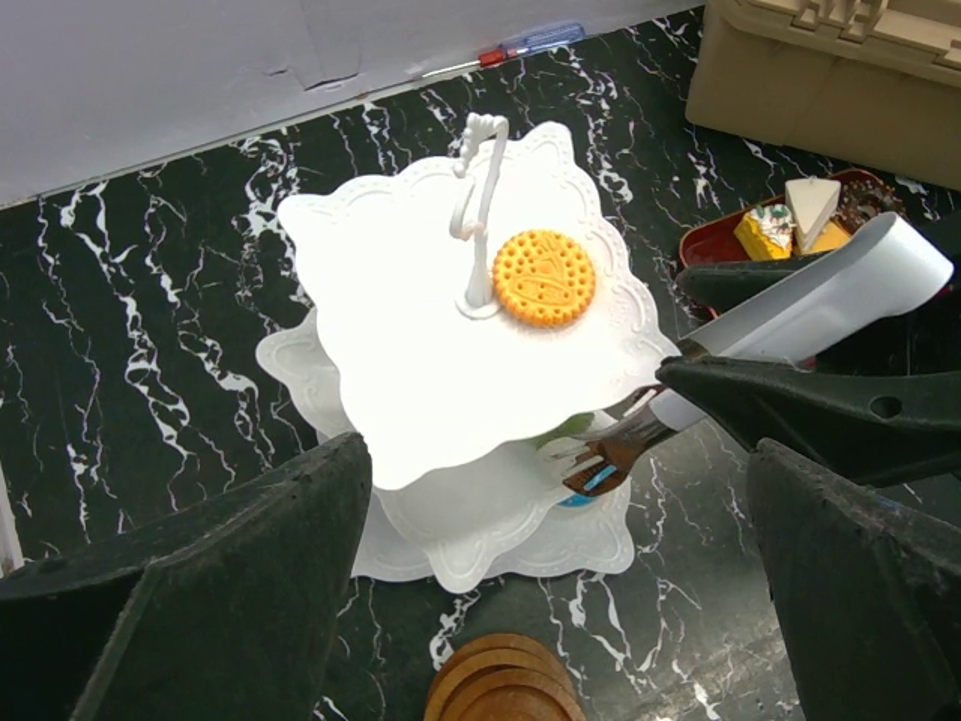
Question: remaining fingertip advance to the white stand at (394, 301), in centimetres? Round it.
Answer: 13 cm

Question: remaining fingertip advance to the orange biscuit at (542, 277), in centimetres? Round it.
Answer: 14 cm

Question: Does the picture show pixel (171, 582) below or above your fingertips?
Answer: below

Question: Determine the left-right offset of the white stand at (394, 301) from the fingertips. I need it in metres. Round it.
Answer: 0.08 m left

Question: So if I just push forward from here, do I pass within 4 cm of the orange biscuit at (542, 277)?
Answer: no

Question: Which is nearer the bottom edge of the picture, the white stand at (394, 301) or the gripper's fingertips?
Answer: the gripper's fingertips

